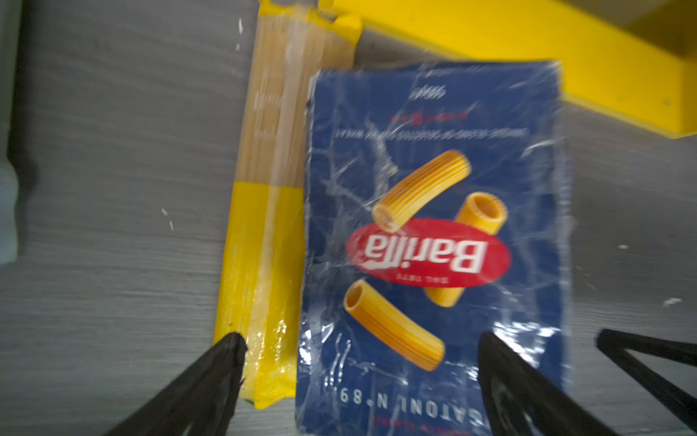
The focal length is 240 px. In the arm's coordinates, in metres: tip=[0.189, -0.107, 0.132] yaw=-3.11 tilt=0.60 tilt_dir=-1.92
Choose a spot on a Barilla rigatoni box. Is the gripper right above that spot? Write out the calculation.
Barilla rigatoni box: pixel (436, 186)
Spot straight below the gripper: (333, 309)
Gap right in the image ≈ 0.056 m
Gap up in the image ≈ 0.066 m
Image right, in the arm's axes = (cos(yaw), sin(yaw)) = (cos(-3.11), sin(-3.11)) = (-1.000, -0.032)
Image up, in the arm's axes = (-sin(yaw), cos(yaw)) = (0.032, -1.000)
Move = gap right × image right + gap up × image up = 0.056 × (-1.000, -0.032) + 0.066 × (0.032, -1.000) = (-0.054, -0.068) m
Target = tip + move = (0.189, -0.107) + (-0.054, -0.068) = (0.135, -0.175) m
Length of the move = √((-0.054)² + (-0.068)²) = 0.087 m
Lined up (within 0.02 m)? 0.087 ≥ 0.02, so no
